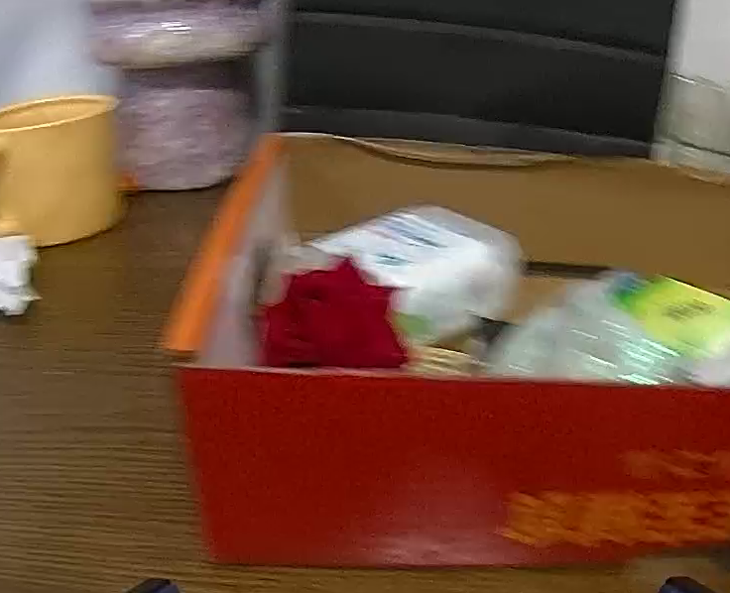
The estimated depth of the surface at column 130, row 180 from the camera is 52 cm.
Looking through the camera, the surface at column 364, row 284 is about 28 cm away.
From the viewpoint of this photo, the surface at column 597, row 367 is 22 cm away.
